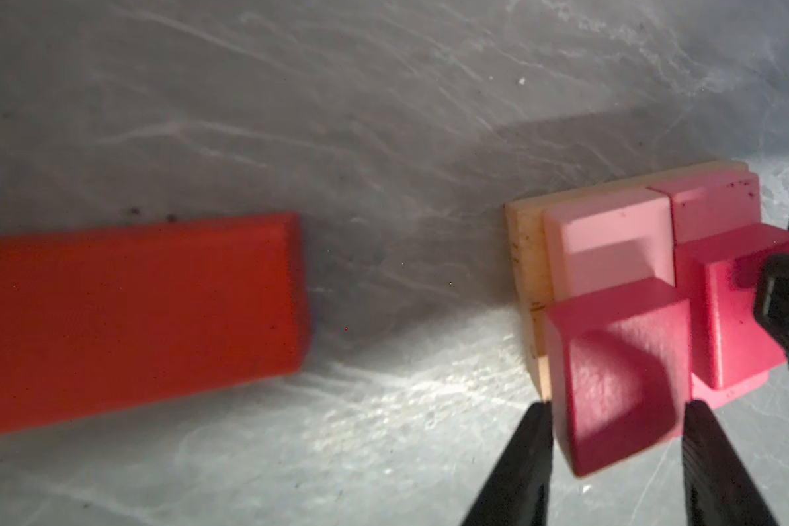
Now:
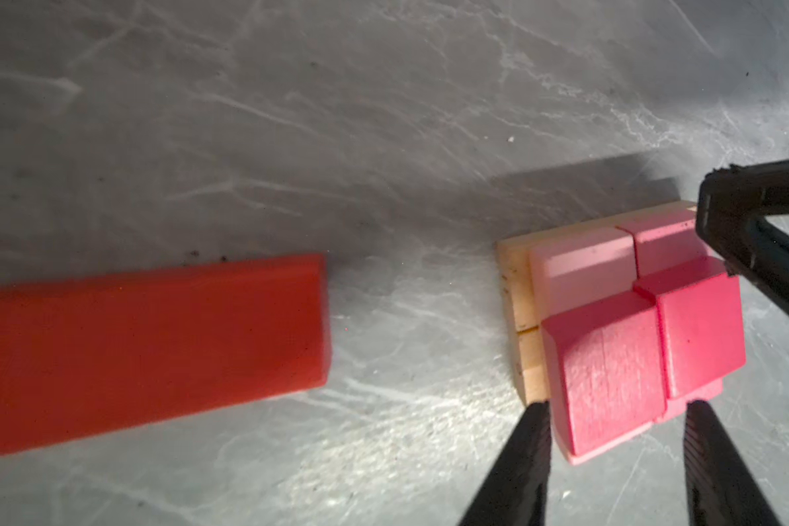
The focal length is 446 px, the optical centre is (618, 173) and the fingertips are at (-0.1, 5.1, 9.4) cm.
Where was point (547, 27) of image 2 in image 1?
out of view
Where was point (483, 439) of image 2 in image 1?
[492, 429]
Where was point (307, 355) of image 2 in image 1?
[278, 336]
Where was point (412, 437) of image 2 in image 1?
[410, 428]
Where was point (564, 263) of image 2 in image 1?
[586, 230]
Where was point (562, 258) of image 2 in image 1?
[584, 223]
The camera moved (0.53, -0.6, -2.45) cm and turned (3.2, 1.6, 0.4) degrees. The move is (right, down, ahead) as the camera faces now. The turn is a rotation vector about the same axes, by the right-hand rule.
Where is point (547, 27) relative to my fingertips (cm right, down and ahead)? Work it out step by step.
Same point in image 1: out of view, so can't triangulate
Estimated depth ≈ 15.0 cm
Right of the camera ≈ -2.4 cm
Down from the camera ≈ -4.6 cm
Offset = (right, down, depth) − fingertips = (-2.4, -4.6, 15.0) − (-0.1, 5.1, 9.4) = (-2.3, -9.7, 5.6) cm
Is that point where the fingertips would close? no
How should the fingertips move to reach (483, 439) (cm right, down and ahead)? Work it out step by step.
Same point in image 1: (492, 429)
Lens distortion: small, but non-square pixels can throw off triangulation
Estimated depth ≈ 14.8 cm
Right of the camera ≈ -4.5 cm
Down from the camera ≈ 8.3 cm
Offset = (right, down, depth) − fingertips = (-4.5, 8.3, 14.8) − (-0.1, 5.1, 9.4) = (-4.4, 3.2, 5.4) cm
Is that point where the fingertips would close? no
